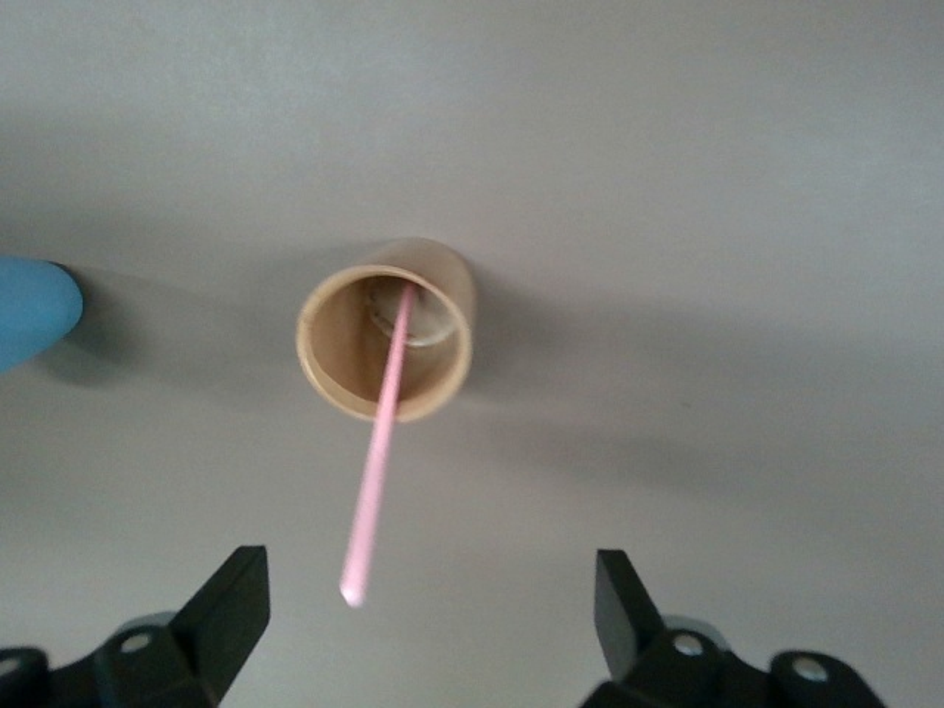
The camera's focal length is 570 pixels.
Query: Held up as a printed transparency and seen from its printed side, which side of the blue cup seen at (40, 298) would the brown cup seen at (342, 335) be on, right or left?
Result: Right.
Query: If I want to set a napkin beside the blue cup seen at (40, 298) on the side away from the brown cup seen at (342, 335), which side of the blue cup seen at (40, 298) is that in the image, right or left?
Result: Left.
